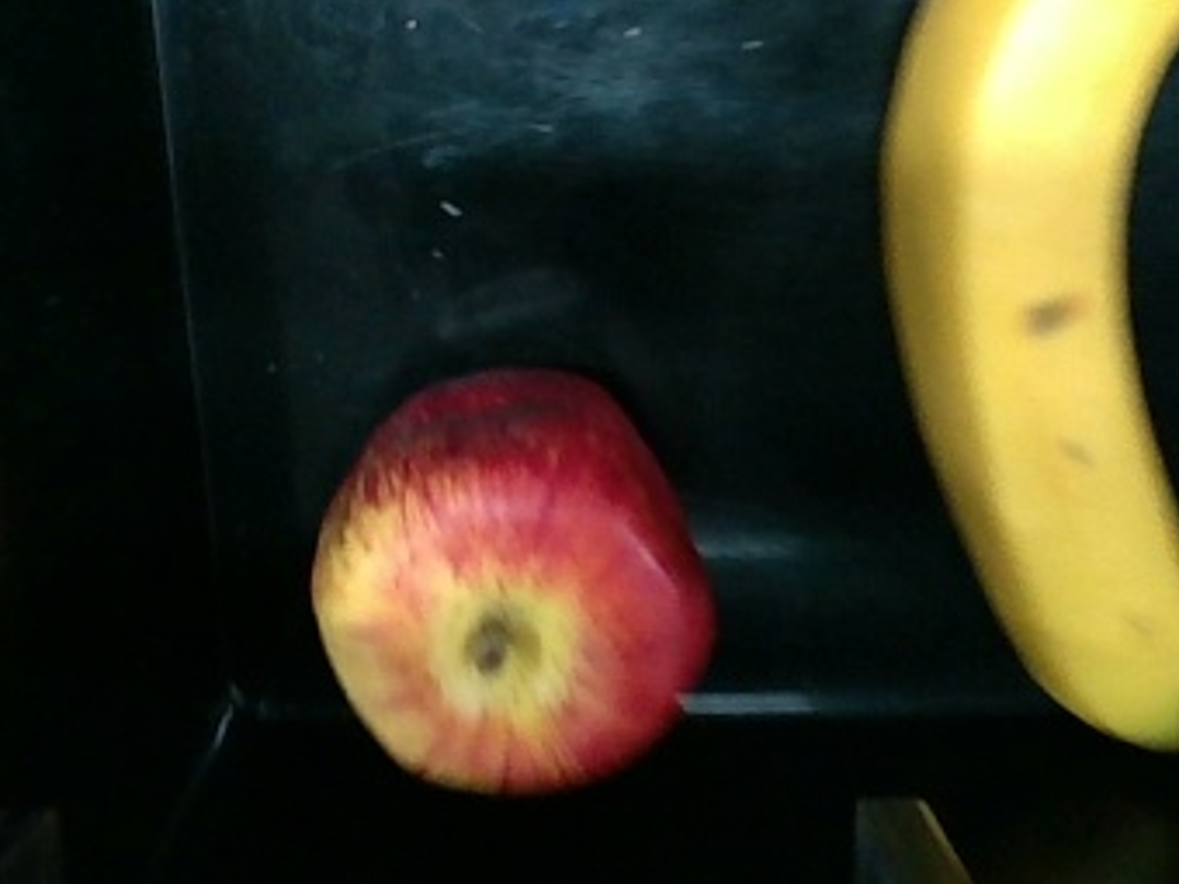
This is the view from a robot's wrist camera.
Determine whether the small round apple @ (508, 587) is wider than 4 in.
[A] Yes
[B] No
[B] No
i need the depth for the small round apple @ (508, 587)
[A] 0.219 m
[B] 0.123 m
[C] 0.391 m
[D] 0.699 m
[A] 0.219 m
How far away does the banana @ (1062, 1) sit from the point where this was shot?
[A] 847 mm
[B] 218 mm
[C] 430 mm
[B] 218 mm
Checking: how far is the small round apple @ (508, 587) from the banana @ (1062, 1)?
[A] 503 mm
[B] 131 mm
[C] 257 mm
[B] 131 mm
